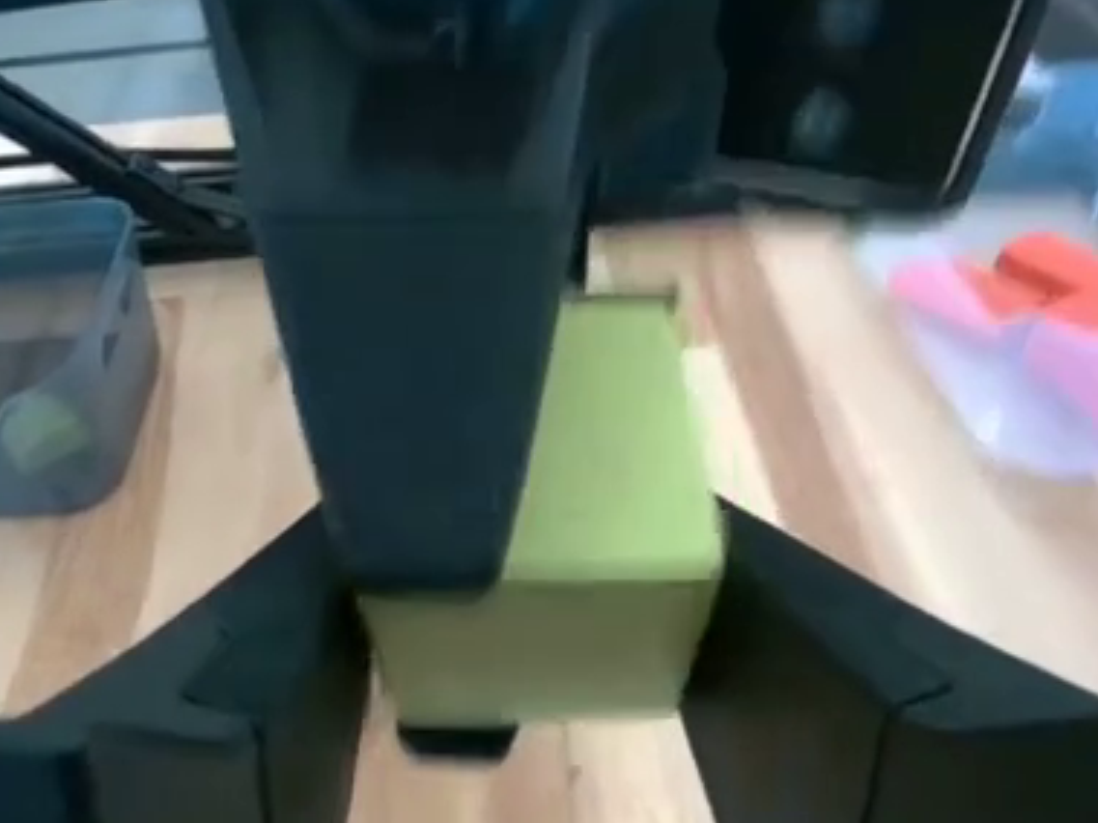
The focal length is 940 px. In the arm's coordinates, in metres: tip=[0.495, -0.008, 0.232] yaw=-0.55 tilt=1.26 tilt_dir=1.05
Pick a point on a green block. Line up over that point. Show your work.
Green block: at (572, 644)
Spot straight below the gripper: (509, 530)
Gap right in the image ≈ 0.004 m
Gap up in the image ≈ -0.023 m
Image right, in the arm's axes = (cos(yaw), sin(yaw)) = (cos(-0.55), sin(-0.55)) = (0.853, -0.523)
Image up, in the arm's axes = (-sin(yaw), cos(yaw)) = (0.523, 0.853)
Move = gap right × image right + gap up × image up = 0.004 × (0.853, -0.523) + (-0.023) × (0.523, 0.853) = (-0.009, -0.022) m
Target = tip + move = (0.495, -0.008) + (-0.009, -0.022) = (0.486, -0.030) m
Distance to move = √((-0.009)² + (-0.022)²) = 0.024 m
Already lined up (within 0.02 m)? 0.024 ≥ 0.02, so no
